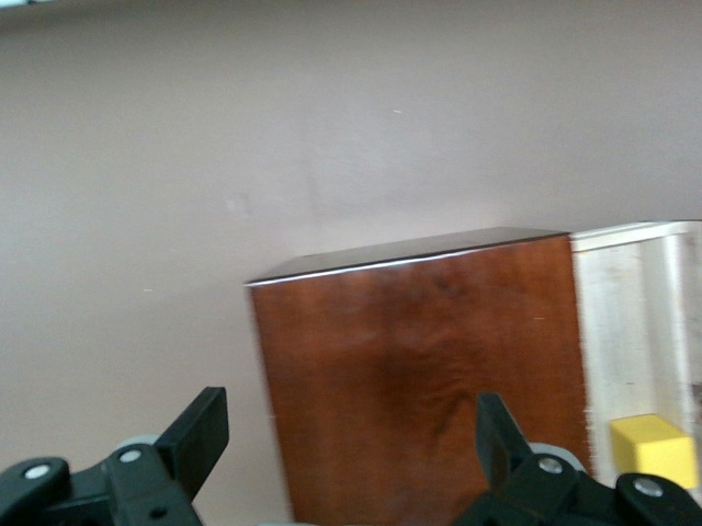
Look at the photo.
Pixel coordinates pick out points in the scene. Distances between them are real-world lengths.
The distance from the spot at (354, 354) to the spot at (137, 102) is 43.4 cm.
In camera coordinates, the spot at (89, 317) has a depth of 56.4 cm.
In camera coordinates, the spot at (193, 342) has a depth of 56.2 cm.
